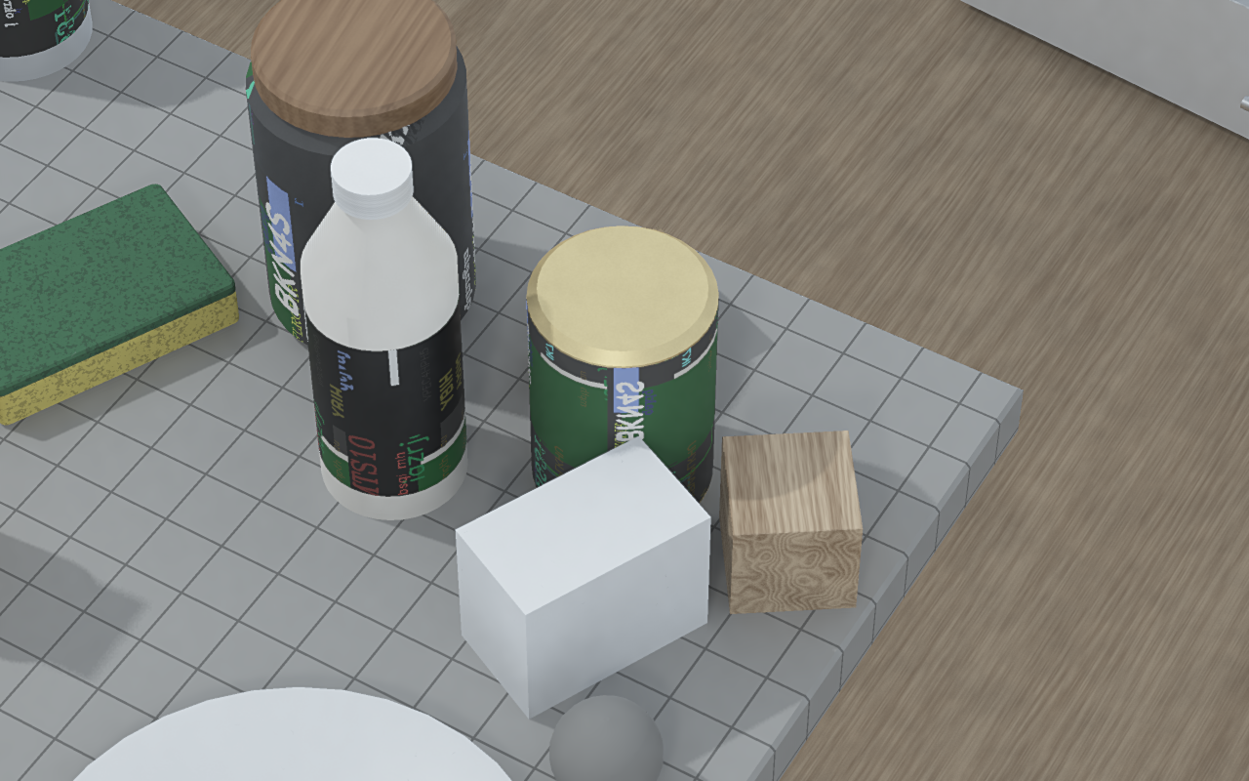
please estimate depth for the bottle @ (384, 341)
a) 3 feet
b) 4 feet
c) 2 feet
b
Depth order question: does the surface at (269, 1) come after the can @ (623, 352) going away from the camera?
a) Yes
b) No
a
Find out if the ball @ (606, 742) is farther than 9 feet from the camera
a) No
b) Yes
a
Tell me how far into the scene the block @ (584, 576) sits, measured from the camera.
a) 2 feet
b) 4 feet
b
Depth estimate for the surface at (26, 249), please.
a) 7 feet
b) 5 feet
b
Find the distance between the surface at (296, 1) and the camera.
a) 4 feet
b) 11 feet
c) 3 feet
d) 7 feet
a
